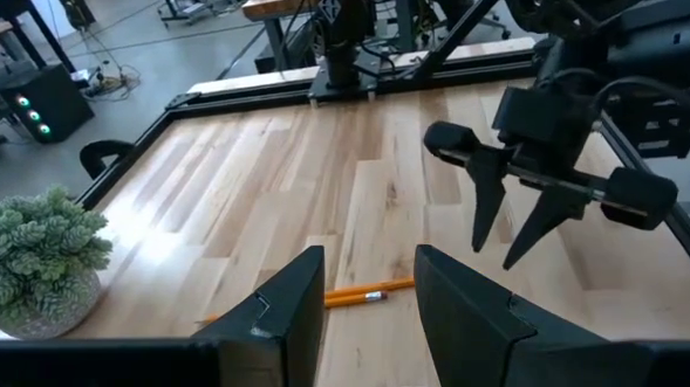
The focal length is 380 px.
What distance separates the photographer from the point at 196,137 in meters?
0.701

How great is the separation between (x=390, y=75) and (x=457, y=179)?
0.300 meters

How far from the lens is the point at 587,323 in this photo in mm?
302

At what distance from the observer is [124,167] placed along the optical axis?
64.8cm

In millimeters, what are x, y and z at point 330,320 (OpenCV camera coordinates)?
(-13, 118, 347)

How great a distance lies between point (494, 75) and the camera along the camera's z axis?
25.53 inches

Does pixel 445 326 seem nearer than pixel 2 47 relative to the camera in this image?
Yes

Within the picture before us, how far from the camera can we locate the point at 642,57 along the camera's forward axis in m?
0.266

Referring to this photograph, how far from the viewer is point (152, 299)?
16.06 inches

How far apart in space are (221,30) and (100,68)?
57.18 inches

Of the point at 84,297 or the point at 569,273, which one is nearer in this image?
the point at 569,273

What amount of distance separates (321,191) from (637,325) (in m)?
0.352

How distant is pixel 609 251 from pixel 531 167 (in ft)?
0.441

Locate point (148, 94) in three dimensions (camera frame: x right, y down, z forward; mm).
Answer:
(-1858, -939, 3557)

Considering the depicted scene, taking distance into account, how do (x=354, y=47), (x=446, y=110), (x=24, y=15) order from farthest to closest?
(x=24, y=15)
(x=354, y=47)
(x=446, y=110)

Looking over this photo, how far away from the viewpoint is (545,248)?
1.199 feet

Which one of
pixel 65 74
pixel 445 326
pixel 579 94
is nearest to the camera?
pixel 445 326

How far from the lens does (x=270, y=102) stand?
73.9cm

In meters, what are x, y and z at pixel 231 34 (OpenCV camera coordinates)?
(-1.368, -1.914, 4.557)

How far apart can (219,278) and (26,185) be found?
9.968 ft

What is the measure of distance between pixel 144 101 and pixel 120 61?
5.252ft

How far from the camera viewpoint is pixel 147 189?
59.2 cm

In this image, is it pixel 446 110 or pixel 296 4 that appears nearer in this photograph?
pixel 446 110
